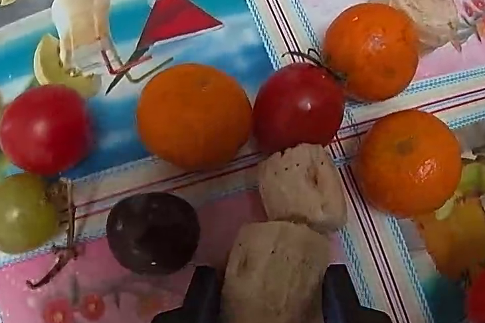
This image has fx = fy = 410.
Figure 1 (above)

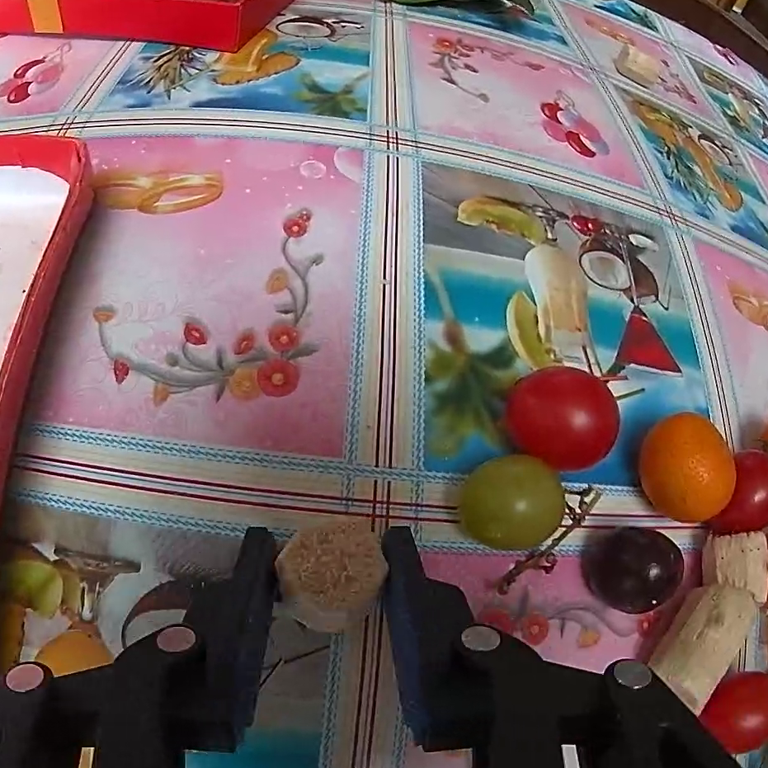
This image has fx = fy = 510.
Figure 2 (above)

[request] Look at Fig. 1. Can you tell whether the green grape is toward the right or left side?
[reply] left
